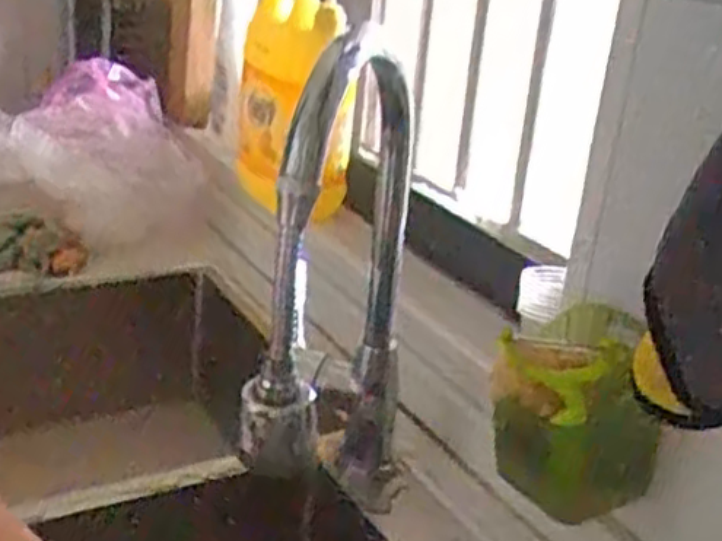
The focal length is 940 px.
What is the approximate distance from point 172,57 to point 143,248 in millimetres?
398

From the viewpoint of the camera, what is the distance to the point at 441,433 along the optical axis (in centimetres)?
84.8

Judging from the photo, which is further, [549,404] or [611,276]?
[611,276]

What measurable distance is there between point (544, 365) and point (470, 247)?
1.132ft

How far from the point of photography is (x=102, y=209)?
1.148 metres

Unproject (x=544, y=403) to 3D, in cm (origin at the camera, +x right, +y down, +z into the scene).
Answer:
(11.5, 8.3, 59.2)

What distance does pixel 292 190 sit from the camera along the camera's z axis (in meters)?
0.517

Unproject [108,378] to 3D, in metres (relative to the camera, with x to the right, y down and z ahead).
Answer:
(-0.307, 0.131, 1.137)

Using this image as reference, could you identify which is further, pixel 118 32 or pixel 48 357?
pixel 118 32

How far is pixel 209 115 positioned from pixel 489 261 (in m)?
0.605

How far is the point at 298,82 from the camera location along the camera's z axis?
1.002m

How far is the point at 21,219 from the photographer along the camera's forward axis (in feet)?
3.784

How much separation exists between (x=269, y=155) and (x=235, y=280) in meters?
0.201

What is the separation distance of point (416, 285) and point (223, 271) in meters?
0.340

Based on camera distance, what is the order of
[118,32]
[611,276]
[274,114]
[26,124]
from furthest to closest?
[118,32] > [26,124] > [274,114] > [611,276]

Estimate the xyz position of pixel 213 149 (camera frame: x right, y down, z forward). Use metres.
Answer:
(-0.206, -0.169, 1.315)

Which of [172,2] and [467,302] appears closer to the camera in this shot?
[467,302]

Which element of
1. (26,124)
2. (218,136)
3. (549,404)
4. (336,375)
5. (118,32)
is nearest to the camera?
(549,404)

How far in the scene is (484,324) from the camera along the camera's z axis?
839 millimetres

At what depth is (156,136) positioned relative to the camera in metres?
1.205

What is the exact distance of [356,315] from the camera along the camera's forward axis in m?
1.018

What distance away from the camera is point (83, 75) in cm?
123.3

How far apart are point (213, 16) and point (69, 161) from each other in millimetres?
341
